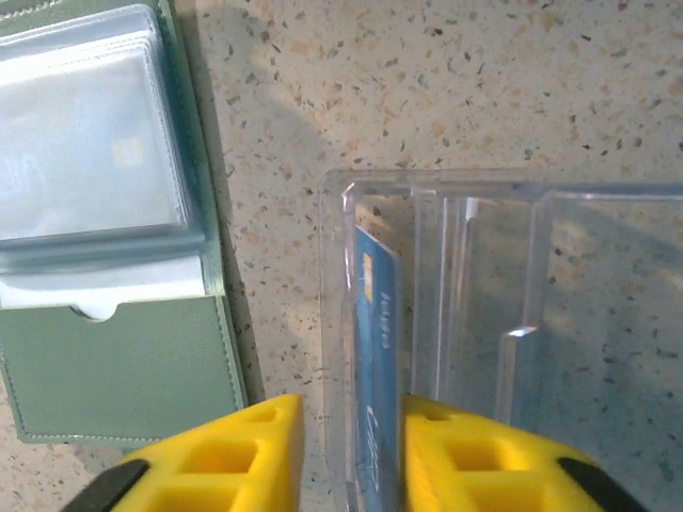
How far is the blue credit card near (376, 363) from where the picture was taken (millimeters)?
84 mm

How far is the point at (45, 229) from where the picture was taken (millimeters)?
144 mm

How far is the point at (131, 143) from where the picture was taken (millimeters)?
127 mm

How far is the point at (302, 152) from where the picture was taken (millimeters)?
129 mm

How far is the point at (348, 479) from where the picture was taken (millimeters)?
152 mm

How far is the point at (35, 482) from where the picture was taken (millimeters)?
188 mm

